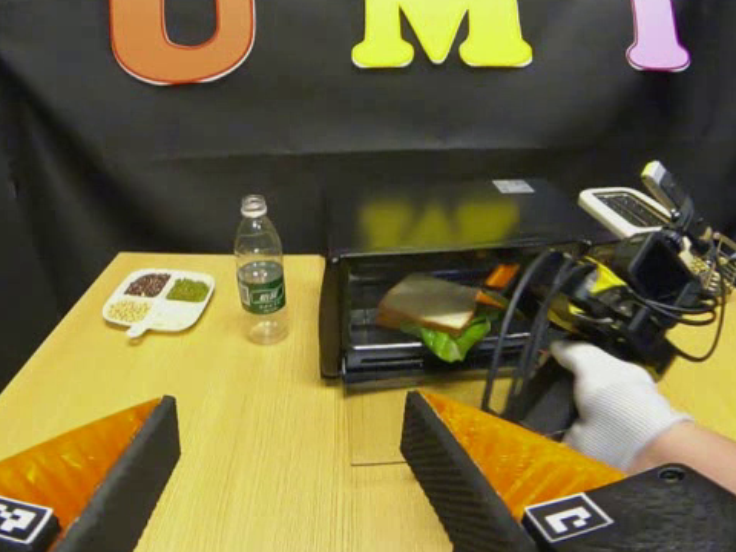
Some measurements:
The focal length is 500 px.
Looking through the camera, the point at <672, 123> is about 33 inches away.
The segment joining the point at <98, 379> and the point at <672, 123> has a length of 45 inches.
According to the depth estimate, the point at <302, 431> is 19 inches from the camera.
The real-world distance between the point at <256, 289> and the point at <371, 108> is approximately 17 inches.
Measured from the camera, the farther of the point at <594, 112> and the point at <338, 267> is the point at <594, 112>.
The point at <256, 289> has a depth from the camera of 23 inches.
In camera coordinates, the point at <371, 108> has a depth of 32 inches.
